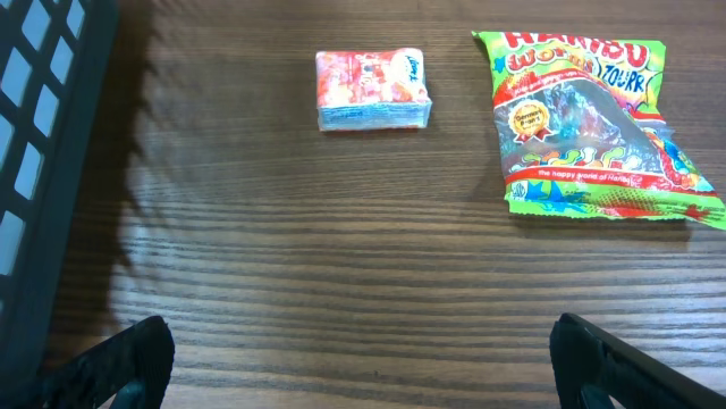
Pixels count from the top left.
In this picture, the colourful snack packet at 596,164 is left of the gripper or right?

right

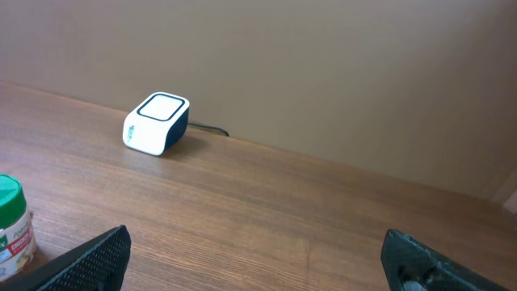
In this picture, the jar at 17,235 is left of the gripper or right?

left

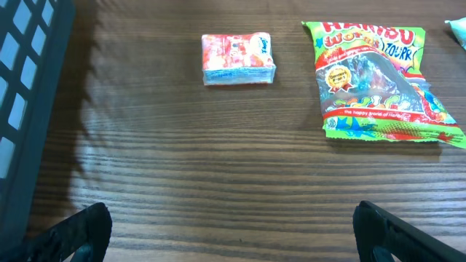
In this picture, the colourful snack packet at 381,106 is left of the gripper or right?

right

